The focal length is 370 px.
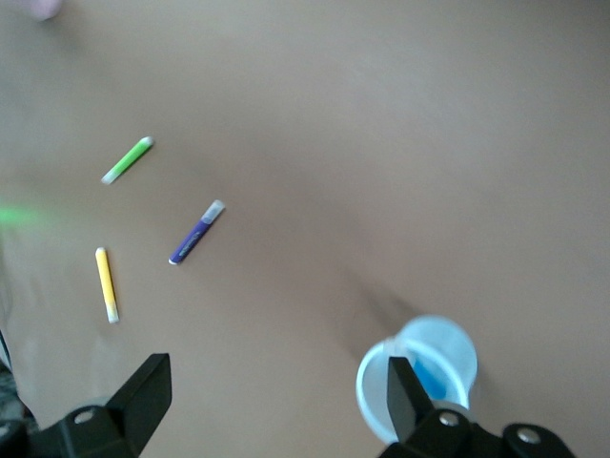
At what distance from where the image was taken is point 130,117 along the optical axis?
2.028 feet

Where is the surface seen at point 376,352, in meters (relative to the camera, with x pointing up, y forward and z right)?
(-0.103, 0.312, 0.059)

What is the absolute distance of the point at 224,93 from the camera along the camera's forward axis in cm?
51.0

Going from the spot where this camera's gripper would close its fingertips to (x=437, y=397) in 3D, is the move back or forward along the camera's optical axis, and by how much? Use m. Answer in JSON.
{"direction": "forward", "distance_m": 0.166}

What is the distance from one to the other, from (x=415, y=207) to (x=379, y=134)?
0.290ft

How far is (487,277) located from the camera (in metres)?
0.347

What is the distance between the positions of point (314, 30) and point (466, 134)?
22.1 cm

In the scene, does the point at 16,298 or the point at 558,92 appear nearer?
the point at 558,92

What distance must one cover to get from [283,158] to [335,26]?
163mm

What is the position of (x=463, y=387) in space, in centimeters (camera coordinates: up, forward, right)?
(-11.7, 27.2, 11.6)

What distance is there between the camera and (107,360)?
67.2 centimetres

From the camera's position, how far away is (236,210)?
1.650 feet

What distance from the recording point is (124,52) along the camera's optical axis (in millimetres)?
621

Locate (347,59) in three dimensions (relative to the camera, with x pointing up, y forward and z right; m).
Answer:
(0.193, 0.415, 0.045)

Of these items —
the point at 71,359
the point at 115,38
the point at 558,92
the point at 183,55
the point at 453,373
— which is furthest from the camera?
the point at 71,359

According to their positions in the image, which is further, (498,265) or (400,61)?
(400,61)

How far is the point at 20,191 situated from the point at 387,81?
0.859 meters

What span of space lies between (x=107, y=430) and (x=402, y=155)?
351 millimetres

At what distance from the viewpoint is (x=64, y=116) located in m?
0.724

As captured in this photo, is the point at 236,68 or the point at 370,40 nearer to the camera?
the point at 370,40

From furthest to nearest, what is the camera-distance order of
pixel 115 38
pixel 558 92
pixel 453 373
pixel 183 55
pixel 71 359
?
1. pixel 71 359
2. pixel 115 38
3. pixel 183 55
4. pixel 558 92
5. pixel 453 373

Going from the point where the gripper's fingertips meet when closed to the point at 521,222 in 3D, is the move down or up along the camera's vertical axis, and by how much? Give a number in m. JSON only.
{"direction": "up", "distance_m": 0.067}

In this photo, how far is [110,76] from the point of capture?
0.643 m

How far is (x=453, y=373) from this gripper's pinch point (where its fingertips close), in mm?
170

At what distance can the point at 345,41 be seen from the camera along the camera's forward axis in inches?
16.35

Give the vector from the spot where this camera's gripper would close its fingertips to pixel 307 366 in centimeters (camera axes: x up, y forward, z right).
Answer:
(-10.8, 28.8, 1.1)

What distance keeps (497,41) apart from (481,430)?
1.152 feet
